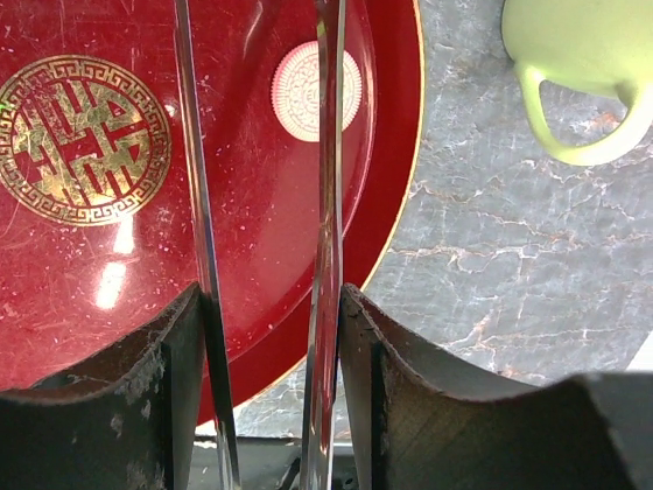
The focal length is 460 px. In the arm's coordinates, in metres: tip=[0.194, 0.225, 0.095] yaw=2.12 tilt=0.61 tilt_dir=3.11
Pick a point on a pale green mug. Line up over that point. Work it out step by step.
Pale green mug: at (576, 14)
Going straight down, the gripper lands at: (210, 217)
Offset right in the picture: about 0.158 m
Offset up in the picture: about 0.088 m
Picture right, in the arm's axes = (cos(yaw), sin(yaw)) = (cos(2.12), sin(2.12)) = (-0.522, 0.853)
Picture up, in the arm's axes = (-sin(yaw), cos(yaw)) = (-0.853, -0.522)
Move = offset right * picture right + offset up * picture up = 0.158 * (-0.522, 0.853) + 0.088 * (-0.853, -0.522) = (-0.158, 0.089) m
New position = tip + move = (0.194, 0.225) + (-0.158, 0.089) = (0.036, 0.314) m
Length of the move = sqrt((-0.158)^2 + 0.089^2) = 0.181 m
Lined up before the move (within 0.02 m)? 0.181 >= 0.02, so no
